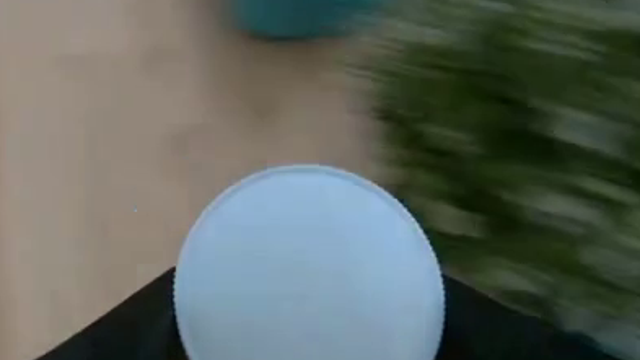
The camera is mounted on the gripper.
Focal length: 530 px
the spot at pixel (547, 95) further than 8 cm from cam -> Yes
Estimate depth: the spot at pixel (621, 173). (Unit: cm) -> 17.5 cm
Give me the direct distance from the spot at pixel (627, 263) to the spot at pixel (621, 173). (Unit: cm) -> 3.1 cm
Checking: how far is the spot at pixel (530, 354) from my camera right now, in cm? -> 7.1 cm
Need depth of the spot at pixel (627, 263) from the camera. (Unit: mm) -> 185 mm
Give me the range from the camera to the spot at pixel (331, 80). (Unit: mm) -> 387 mm
